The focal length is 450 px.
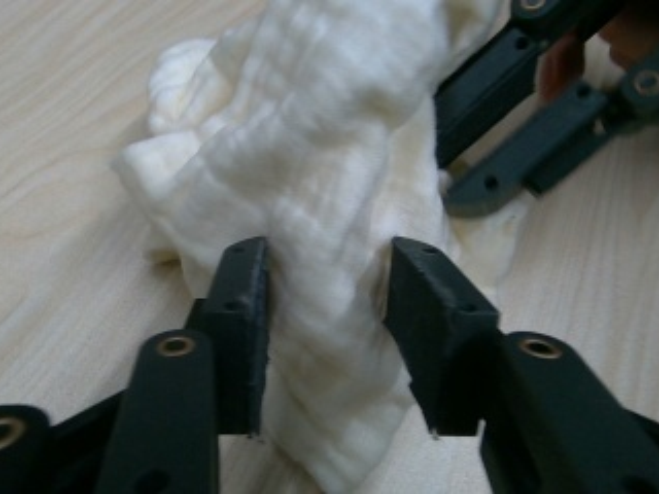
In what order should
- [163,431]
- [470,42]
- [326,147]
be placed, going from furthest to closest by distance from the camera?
[470,42], [326,147], [163,431]

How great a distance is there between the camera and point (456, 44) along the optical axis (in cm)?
10.9

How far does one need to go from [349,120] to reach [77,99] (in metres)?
0.123

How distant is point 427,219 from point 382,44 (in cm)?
3.6

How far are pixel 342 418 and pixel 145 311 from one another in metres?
0.066

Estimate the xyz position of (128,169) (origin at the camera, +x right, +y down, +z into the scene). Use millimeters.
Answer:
(-49, -19, 105)

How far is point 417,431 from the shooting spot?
0.411ft

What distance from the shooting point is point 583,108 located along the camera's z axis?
0.104m

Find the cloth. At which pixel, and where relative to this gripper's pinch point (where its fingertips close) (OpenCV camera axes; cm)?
[338,155], offset (0.2, -2.6, -2.4)

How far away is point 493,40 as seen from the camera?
12.6 cm

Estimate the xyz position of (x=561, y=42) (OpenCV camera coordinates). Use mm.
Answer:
(68, -61, 138)

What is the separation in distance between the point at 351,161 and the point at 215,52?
5.3 centimetres

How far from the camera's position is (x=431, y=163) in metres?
0.099

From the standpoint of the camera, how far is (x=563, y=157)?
109 millimetres

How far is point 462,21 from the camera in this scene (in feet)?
0.351

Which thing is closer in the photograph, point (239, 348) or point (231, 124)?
point (239, 348)

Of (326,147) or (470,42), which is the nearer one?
(326,147)

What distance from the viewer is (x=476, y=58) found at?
0.125 m
